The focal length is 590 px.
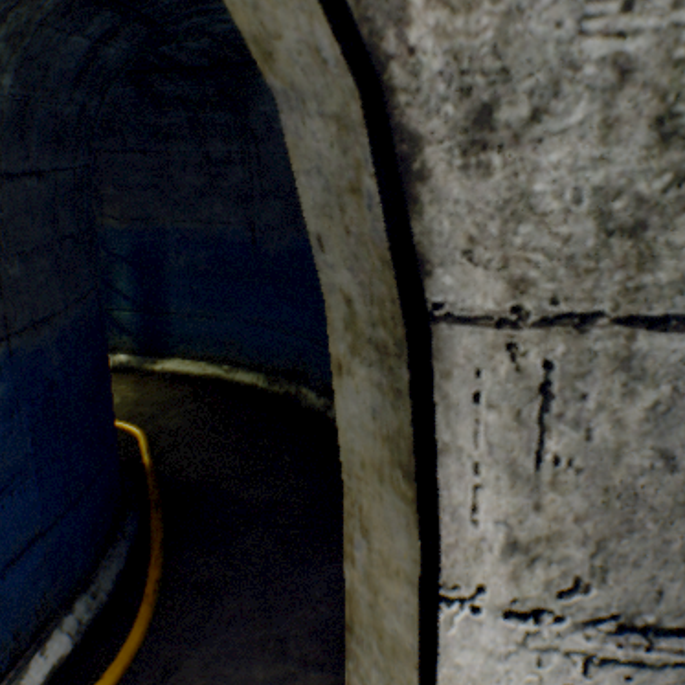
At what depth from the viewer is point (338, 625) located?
10.6 ft

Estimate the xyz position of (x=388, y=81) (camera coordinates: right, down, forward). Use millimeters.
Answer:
(39, -216, 456)

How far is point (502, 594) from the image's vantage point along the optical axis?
661 mm

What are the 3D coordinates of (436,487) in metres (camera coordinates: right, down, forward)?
(0.10, 0.15, 0.64)

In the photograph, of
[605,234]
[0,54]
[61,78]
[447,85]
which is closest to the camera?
[447,85]

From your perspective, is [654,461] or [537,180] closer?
[537,180]

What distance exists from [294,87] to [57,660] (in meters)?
3.28

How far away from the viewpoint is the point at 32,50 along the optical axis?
2216 millimetres

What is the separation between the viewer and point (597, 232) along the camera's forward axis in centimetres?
48

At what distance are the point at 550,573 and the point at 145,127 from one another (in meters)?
5.77

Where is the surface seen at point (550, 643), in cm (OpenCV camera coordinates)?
(22, 31, 67)

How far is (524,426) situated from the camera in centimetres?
58

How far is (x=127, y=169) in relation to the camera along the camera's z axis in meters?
5.75

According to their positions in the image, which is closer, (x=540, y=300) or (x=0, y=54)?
(x=540, y=300)

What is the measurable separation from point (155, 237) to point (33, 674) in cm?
395

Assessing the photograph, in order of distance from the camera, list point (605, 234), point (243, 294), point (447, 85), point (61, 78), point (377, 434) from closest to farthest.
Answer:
point (447, 85) < point (605, 234) < point (377, 434) < point (61, 78) < point (243, 294)

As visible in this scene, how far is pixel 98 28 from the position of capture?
2429 millimetres

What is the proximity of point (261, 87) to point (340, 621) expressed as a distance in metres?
3.79

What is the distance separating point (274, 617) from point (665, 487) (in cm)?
305

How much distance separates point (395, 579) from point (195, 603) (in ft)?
9.91

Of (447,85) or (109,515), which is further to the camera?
(109,515)

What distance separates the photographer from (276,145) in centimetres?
496

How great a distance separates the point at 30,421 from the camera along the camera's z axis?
2782 mm
